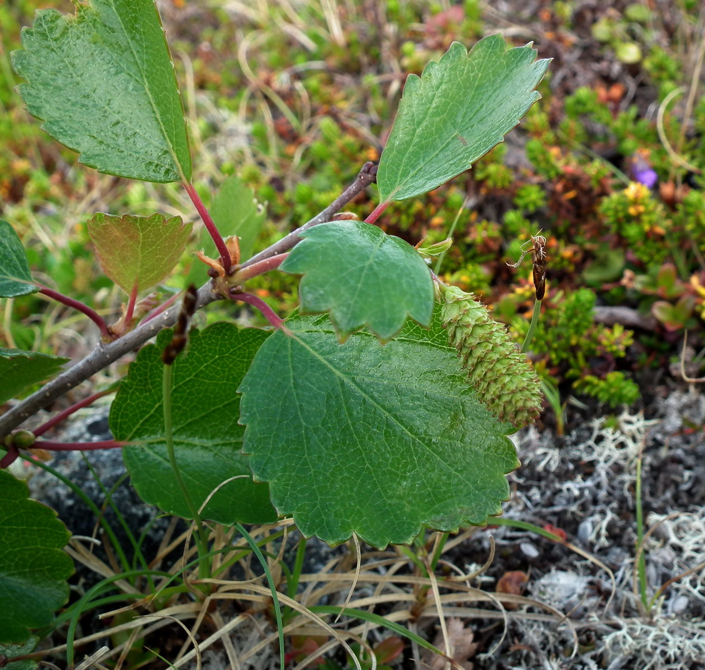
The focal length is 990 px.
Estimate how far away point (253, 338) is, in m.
0.14
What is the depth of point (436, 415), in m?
0.13
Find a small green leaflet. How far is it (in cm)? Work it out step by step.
Location: (371, 435)
Endpoints: (242, 386), (508, 487)
Size in the image = √((508 - 242)² + (487 - 386)²) = 285 px
Actual size ≈ 3.6 cm
Distance from the camera = focal length · actual size / size in the image = 990 · 3.6 / 285 = 12.5 cm
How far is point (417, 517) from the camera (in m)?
0.12
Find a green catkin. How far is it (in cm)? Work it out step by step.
Location: (490, 358)
Endpoints: (441, 284), (532, 422)
Size in the image = √((532 - 441)² + (422 - 284)²) = 165 px
Actual size ≈ 2.0 cm
Distance from the camera = focal length · actual size / size in the image = 990 · 2.0 / 165 = 12.0 cm
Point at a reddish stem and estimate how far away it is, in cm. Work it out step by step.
Location: (77, 445)
Endpoints: (32, 446), (128, 443)
Size in the image = √((128 - 32)² + (446 - 443)²) = 96 px
Actual size ≈ 1.4 cm
Distance from the camera = focal length · actual size / size in the image = 990 · 1.4 / 96 = 14.4 cm
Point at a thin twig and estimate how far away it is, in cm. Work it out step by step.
Location: (319, 218)
Endpoints: (242, 267), (376, 171)
Size in the image = √((376 - 242)² + (267 - 171)²) = 165 px
Actual size ≈ 2.2 cm
Distance from the camera = focal length · actual size / size in the image = 990 · 2.2 / 165 = 13.2 cm
